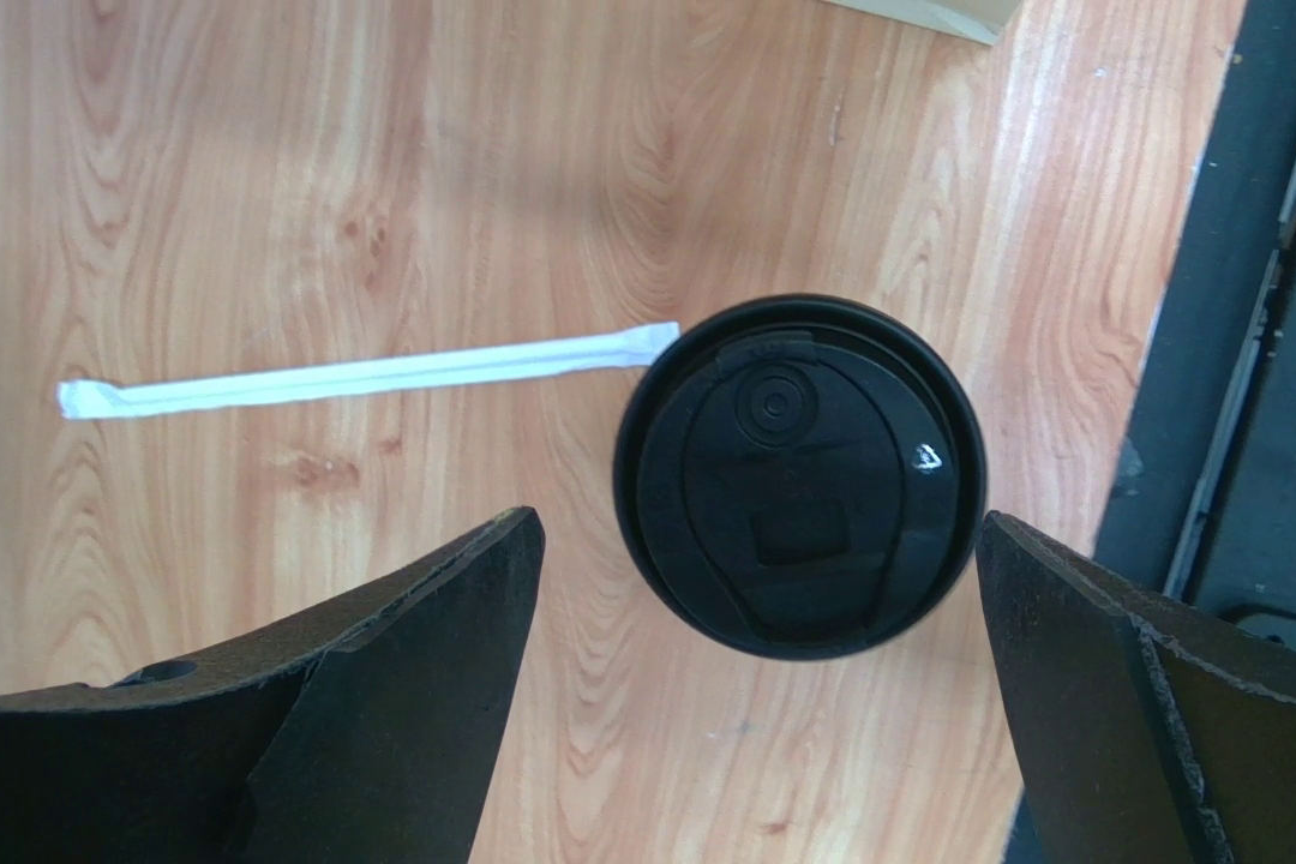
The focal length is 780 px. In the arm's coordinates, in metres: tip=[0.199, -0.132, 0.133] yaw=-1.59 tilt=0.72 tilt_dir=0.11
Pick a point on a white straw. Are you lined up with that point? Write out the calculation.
White straw: at (95, 400)
Spot straight below the gripper: (774, 507)
Error right in the image ≈ -0.269 m
Error up in the image ≈ 0.007 m
Image right, in the arm's axes = (cos(yaw), sin(yaw)) = (cos(-1.59), sin(-1.59)) = (-0.019, -1.000)
Image up, in the arm's axes = (-sin(yaw), cos(yaw)) = (1.000, -0.019)
Move = error right · image right + error up · image up = -0.269 · (-0.019, -1.000) + 0.007 · (1.000, -0.019) = (0.012, 0.269) m
New position = tip + move = (0.199, -0.132) + (0.012, 0.269) = (0.211, 0.137) m
Distance to move = √(0.012² + 0.269²) = 0.269 m
Lined up (within 0.02 m)? 0.269 ≥ 0.02, so no
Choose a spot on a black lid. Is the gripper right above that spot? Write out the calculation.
Black lid: at (804, 478)
Spot straight below the gripper: (774, 507)
Error right in the image ≈ 0.006 m
Error up in the image ≈ 0.007 m
Image right, in the arm's axes = (cos(yaw), sin(yaw)) = (cos(-1.59), sin(-1.59)) = (-0.019, -1.000)
Image up, in the arm's axes = (-sin(yaw), cos(yaw)) = (1.000, -0.019)
Move = error right · image right + error up · image up = 0.006 · (-0.019, -1.000) + 0.007 · (1.000, -0.019) = (0.007, -0.006) m
New position = tip + move = (0.199, -0.132) + (0.007, -0.006) = (0.206, -0.138) m
Distance to move = √(0.007² + (-0.006)²) = 0.009 m
Lined up (within 0.02 m)? 0.009 < 0.02, so yes
